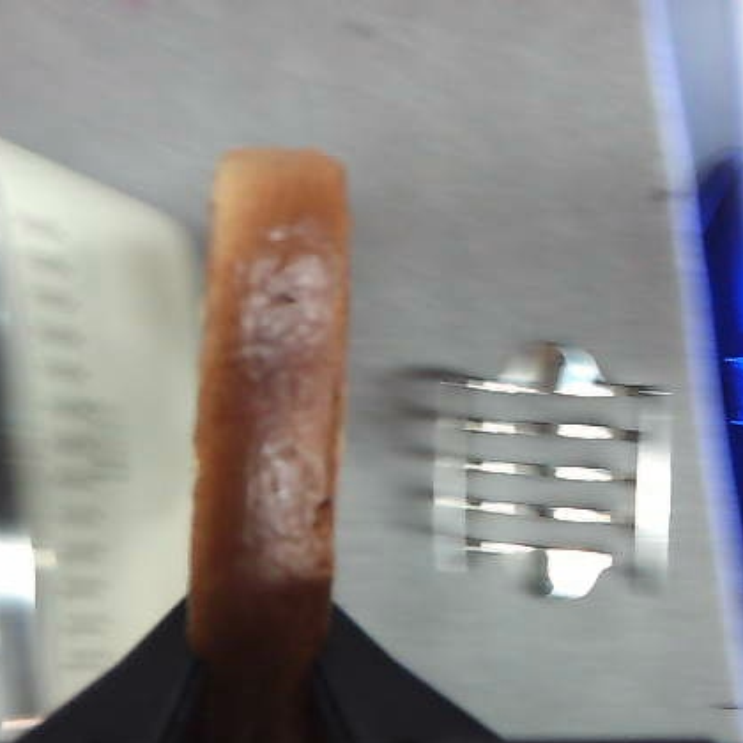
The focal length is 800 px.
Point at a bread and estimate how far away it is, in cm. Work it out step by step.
Location: (271, 372)
Opposite edges: (196, 492), (333, 501)
Apparent size = √((333 - 196)² + (501 - 492)²) = 137 px
True size ≈ 1.6 cm
Depth = focal length · true size / apparent size = 800 · 1.6 / 137 = 9.3 cm
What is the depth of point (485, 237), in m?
0.38
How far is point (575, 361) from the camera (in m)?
0.36
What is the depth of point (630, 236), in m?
0.35
